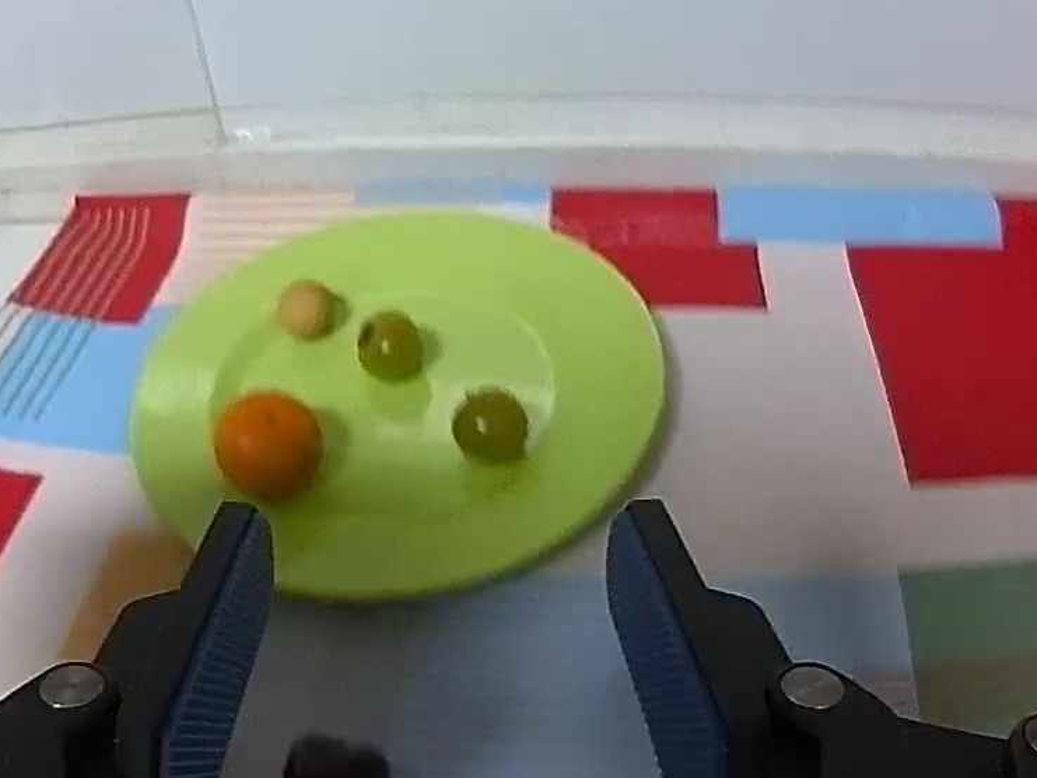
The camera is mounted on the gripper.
Which thirds line would the orange at (267, 441) have to cross the centre of the frame to reach: left or right?
Right.
In the camera image, which one lacks the other on its left side: the green fruit at (493, 423) or the orange at (267, 441)?
The orange.
